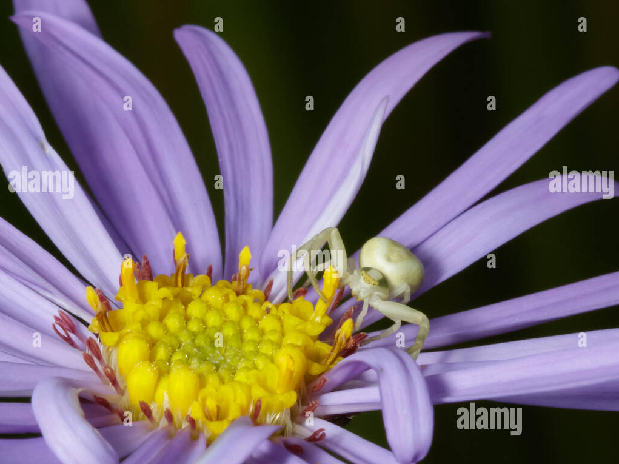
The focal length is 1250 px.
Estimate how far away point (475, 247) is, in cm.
6.2
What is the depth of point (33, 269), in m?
0.060
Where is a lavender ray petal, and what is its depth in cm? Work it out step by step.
Position in the image: (137, 137)
Edge pixels: (50, 14), (216, 270)
Size in pixels = sqrt((216 - 50)^2 + (270 - 14)^2) = 305 px
True size ≈ 1.6 cm
Depth = focal length * true size / size in pixels = 1250 * 1.6 / 305 = 6.6 cm
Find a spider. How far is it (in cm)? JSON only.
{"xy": [371, 279], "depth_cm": 5.8}
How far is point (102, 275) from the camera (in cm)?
6.2
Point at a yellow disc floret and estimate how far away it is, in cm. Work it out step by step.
Position in the image: (212, 347)
Edge pixels: (89, 328), (339, 359)
Size in pixels = sqrt((339 - 89)^2 + (359 - 328)^2) = 252 px
True size ≈ 1.2 cm
Depth = focal length * true size / size in pixels = 1250 * 1.2 / 252 = 6.0 cm
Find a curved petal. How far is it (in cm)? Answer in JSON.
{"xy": [504, 228], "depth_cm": 6.2}
